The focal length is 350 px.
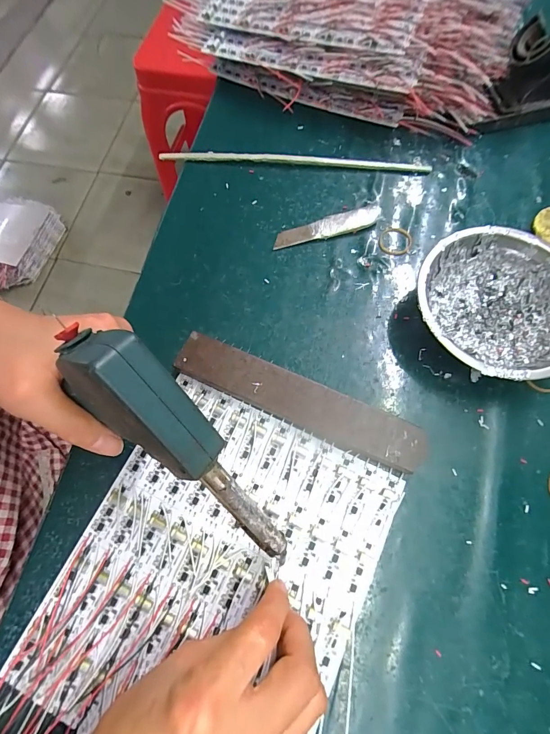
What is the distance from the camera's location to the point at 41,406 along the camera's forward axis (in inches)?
7.26

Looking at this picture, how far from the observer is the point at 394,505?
0.253m

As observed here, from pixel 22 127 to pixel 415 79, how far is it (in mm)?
2426

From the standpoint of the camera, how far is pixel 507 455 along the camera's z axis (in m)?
0.261

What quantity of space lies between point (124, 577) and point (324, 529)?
0.145 meters

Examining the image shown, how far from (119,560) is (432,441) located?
246 millimetres

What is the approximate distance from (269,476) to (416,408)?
5.02 inches

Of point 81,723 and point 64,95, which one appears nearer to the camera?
point 81,723

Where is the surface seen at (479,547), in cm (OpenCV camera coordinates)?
(14.3, 12.6, 24.4)

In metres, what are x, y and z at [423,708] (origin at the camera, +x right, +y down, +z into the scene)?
(0.094, 0.215, 0.219)

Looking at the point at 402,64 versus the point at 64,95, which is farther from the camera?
the point at 64,95

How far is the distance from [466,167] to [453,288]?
0.473 feet

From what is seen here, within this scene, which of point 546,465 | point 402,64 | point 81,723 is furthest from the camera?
point 402,64

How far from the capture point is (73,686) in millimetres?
226

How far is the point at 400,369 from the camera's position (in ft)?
0.942

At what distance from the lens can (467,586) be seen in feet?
0.778

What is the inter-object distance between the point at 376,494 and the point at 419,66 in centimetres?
39.2

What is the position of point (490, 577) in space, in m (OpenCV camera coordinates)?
(0.148, 0.144, 0.238)

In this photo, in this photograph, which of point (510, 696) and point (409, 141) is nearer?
point (510, 696)

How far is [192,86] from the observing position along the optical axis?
752mm

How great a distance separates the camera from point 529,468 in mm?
258

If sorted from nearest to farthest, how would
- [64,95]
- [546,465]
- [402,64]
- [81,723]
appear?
[81,723] < [546,465] < [402,64] < [64,95]

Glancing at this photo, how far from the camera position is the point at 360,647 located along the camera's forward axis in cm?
23.0
